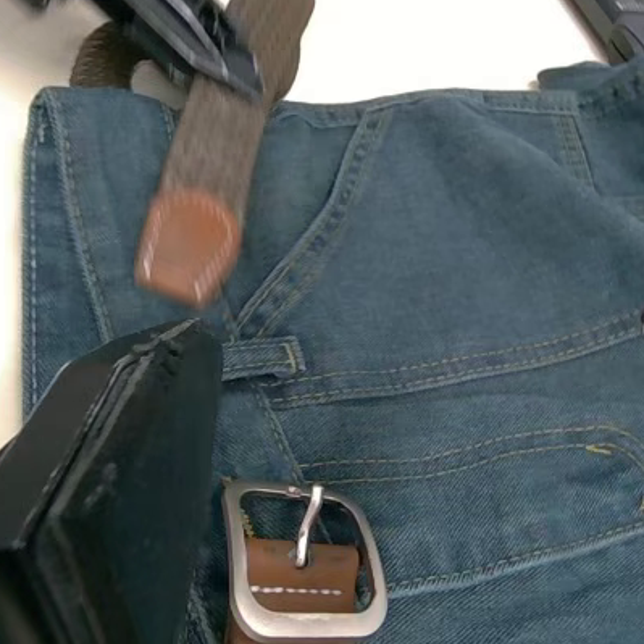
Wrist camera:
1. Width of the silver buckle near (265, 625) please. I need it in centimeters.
3.7
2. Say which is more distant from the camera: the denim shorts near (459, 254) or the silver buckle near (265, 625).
denim shorts
